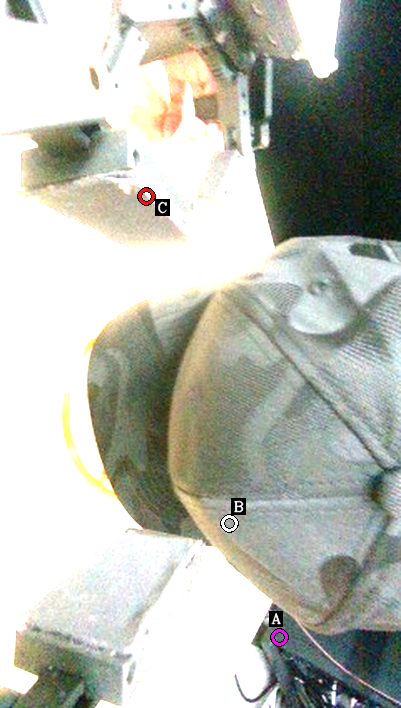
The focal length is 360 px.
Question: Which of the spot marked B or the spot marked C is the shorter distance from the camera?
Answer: The spot marked C

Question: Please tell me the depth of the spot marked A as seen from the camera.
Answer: 1.335 metres

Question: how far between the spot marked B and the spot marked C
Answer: 0.117 metres

